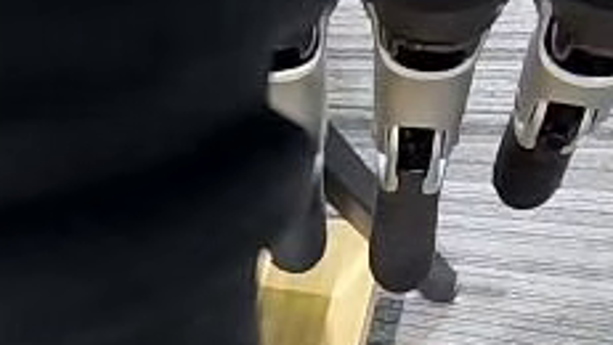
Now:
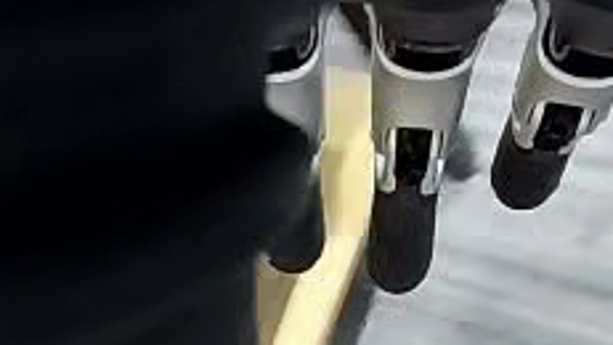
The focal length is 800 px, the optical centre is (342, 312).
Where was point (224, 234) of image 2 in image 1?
on the gripper
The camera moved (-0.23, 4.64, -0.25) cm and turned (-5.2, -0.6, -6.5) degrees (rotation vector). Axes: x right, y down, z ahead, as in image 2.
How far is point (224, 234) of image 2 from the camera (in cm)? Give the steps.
Match in image 1: it moves with the camera, so can't triangulate
Depth ≈ 5.3 cm
